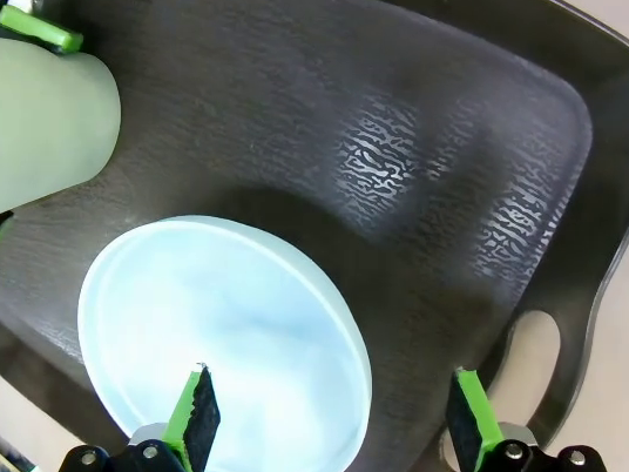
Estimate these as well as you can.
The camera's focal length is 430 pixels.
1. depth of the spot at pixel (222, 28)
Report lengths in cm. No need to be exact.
Roughly 16 cm.
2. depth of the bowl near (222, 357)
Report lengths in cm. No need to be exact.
Roughly 14 cm.
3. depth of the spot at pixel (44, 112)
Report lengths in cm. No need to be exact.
Roughly 13 cm.
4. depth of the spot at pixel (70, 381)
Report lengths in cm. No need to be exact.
Roughly 24 cm.
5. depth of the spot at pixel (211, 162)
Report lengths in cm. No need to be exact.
Roughly 17 cm.
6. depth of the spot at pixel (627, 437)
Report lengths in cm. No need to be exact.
Roughly 16 cm.
